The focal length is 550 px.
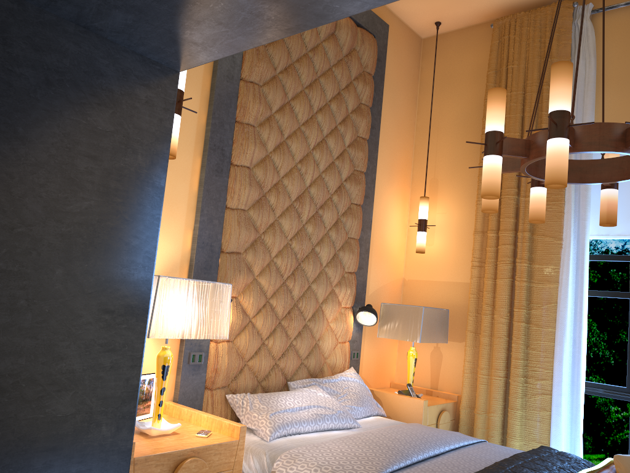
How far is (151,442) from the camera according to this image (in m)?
2.62

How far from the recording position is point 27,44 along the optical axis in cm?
149

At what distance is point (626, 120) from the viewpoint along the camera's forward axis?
432 centimetres

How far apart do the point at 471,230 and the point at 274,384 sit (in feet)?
7.76

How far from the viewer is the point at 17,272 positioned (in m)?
1.48

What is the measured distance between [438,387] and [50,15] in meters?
4.41

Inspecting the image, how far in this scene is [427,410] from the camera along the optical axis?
438 centimetres

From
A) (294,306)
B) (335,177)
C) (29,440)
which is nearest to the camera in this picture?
(29,440)

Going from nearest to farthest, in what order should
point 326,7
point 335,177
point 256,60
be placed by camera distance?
point 326,7
point 256,60
point 335,177

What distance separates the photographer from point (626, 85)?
4361 millimetres

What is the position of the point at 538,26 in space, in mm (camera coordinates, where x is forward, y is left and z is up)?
(4701, -1922, 1910)

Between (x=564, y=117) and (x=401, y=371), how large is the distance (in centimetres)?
348

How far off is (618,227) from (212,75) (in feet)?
11.2

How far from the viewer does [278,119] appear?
12.9 feet

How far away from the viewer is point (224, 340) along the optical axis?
3550 mm

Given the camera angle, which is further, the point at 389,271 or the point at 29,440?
the point at 389,271

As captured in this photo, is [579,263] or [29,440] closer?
[29,440]

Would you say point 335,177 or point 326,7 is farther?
point 335,177

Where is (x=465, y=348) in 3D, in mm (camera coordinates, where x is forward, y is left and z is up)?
(4694, -1294, -862)

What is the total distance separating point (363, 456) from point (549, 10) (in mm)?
3989

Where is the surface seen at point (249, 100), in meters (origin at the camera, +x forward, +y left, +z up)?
(3.68, 0.44, 1.00)

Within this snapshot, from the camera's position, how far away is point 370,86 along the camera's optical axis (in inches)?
187

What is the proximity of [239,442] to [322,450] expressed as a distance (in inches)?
18.8
